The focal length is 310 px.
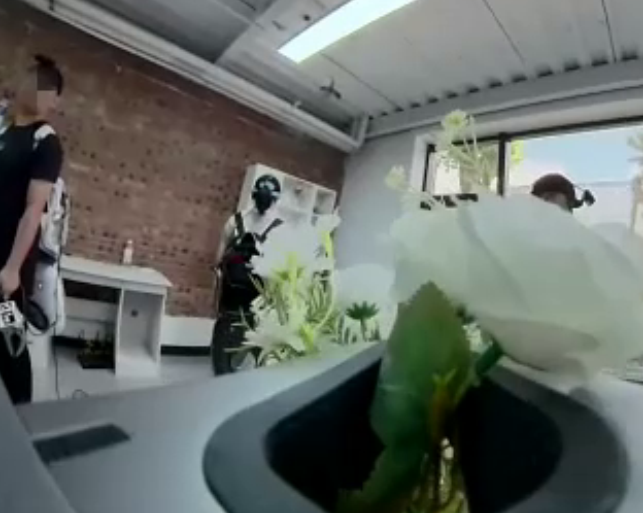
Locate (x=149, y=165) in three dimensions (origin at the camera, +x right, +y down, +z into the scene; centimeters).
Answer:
(-161.9, -76.0, 281.6)

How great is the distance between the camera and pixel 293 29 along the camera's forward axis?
226.8cm

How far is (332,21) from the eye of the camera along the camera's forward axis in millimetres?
1620

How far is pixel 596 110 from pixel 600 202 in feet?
2.656

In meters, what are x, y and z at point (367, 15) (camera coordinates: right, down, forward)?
(0.189, -1.392, 1.487)

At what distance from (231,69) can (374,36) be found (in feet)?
5.743

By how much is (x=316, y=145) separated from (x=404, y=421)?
3986mm

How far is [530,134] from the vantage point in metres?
2.356

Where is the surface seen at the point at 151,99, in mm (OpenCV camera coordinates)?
(-1670, -1356, 2702)

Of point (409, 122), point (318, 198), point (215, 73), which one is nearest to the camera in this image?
point (215, 73)

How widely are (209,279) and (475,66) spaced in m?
3.231

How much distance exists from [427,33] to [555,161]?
5.381ft

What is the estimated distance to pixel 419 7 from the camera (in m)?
1.648

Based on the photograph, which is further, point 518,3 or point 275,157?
point 275,157

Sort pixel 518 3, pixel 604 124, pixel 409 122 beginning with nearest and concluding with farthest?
pixel 518 3
pixel 604 124
pixel 409 122

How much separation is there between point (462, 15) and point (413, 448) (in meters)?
2.447

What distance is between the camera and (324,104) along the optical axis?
11.473 ft

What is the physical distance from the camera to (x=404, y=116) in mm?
3198

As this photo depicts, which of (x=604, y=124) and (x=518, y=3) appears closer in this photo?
(x=518, y=3)

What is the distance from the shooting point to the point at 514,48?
1718 millimetres

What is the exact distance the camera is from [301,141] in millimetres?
3690

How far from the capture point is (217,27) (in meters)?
2.432

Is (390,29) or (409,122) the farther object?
(409,122)
